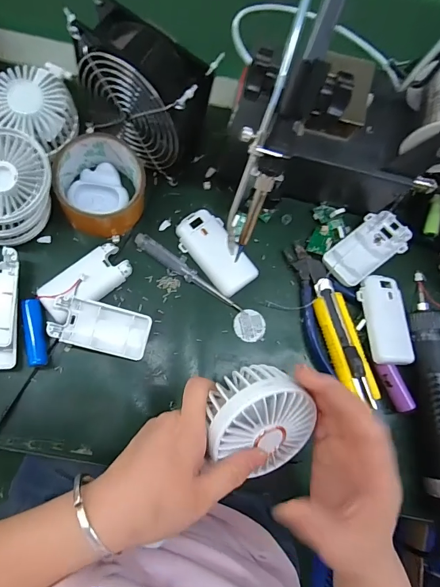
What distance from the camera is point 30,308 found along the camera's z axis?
334 millimetres

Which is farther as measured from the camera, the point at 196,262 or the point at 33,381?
the point at 196,262

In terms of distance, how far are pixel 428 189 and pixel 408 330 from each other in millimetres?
140

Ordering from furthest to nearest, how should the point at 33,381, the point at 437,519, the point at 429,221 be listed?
the point at 429,221, the point at 437,519, the point at 33,381

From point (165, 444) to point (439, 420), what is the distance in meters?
0.283

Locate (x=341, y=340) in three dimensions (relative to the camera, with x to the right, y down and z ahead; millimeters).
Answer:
(121, 52, 399)

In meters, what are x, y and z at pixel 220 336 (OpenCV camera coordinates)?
(-0.002, 0.048, 0.382)

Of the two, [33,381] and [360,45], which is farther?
[360,45]

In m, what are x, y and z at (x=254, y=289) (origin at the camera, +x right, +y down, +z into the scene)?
(0.033, -0.001, 0.401)

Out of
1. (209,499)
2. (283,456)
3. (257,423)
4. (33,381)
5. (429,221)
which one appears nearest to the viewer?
(209,499)

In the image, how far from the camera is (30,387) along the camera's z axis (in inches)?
12.88

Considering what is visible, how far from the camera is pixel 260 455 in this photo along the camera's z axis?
264 millimetres

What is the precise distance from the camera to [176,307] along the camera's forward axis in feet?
1.252

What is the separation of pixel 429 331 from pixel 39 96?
45.0 cm

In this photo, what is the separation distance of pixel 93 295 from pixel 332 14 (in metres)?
0.268

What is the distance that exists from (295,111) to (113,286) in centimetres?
21.6

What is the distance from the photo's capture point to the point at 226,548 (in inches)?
15.54

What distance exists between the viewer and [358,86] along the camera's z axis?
36.5cm

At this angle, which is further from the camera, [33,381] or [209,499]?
[33,381]

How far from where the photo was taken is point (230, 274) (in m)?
0.391

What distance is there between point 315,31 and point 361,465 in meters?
0.272

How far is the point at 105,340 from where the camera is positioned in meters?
0.350

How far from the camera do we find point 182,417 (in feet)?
0.855
